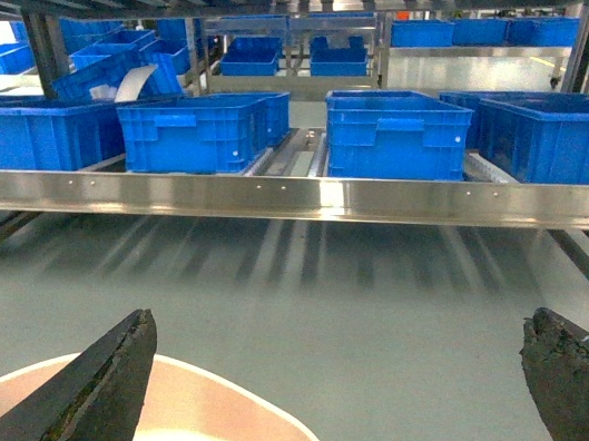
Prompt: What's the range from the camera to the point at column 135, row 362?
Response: 8.8 cm

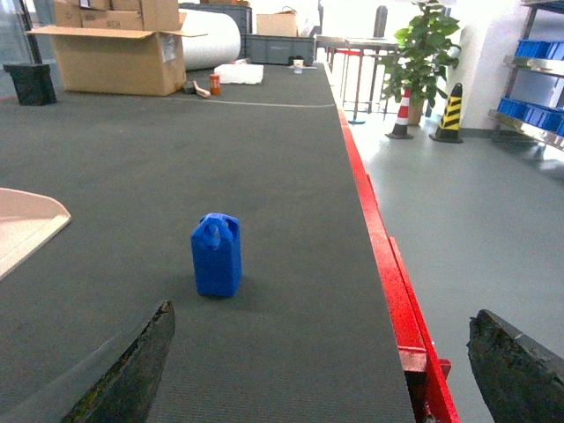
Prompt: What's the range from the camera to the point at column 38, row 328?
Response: 36.6 cm

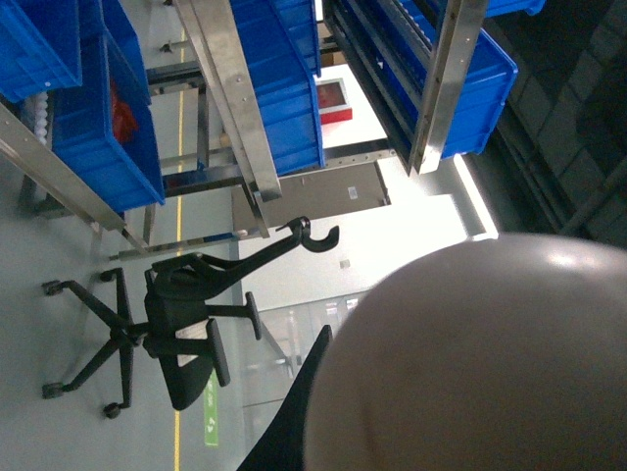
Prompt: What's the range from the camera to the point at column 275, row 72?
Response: 98.2 cm

